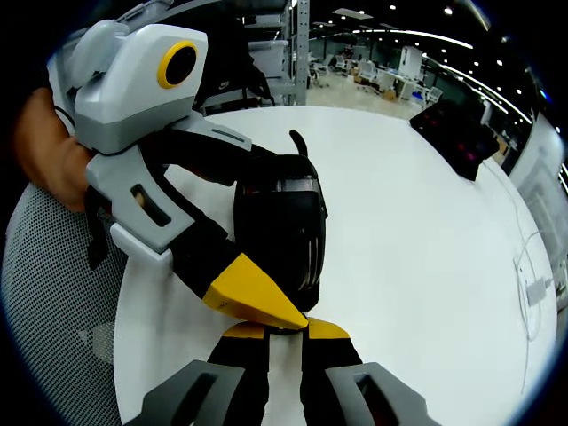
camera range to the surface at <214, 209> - 19 cm
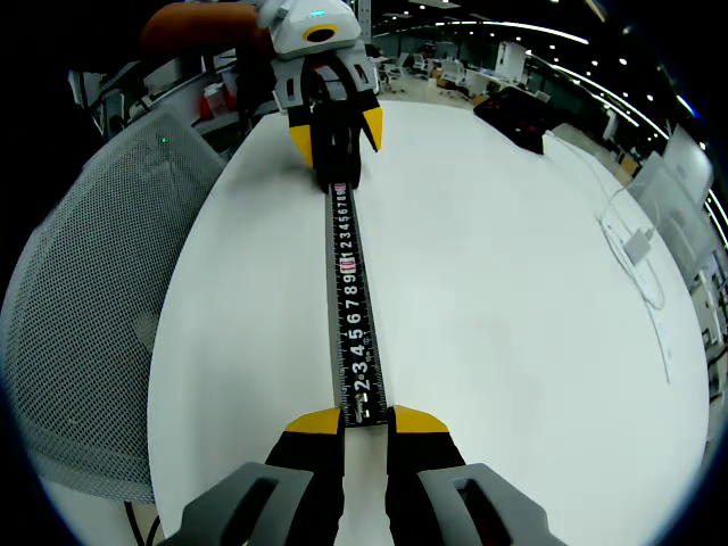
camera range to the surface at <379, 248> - 18 cm
